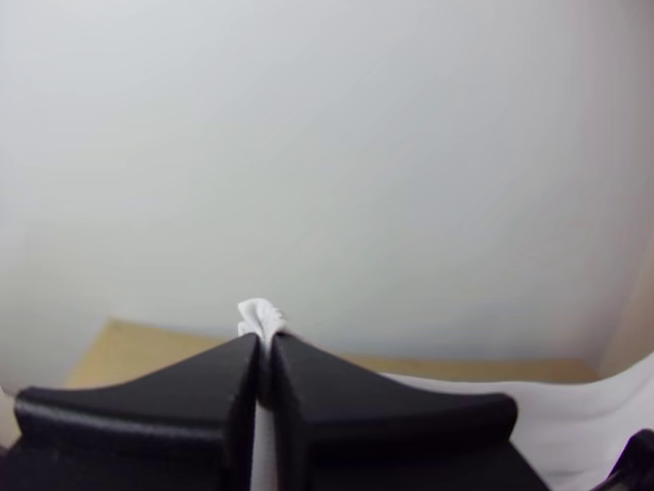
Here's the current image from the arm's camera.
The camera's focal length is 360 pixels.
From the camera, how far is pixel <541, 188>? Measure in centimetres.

The camera is 66.1 centimetres from pixel <541, 188>.

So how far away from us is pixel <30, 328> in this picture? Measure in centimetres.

Estimated at 56.9 centimetres.

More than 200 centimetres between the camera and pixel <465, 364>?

no

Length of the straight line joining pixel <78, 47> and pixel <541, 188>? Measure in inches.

37.2 inches or so.

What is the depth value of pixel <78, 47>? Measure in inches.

Pixel <78, 47> sits about 17.0 inches away.

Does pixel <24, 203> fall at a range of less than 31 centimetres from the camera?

no

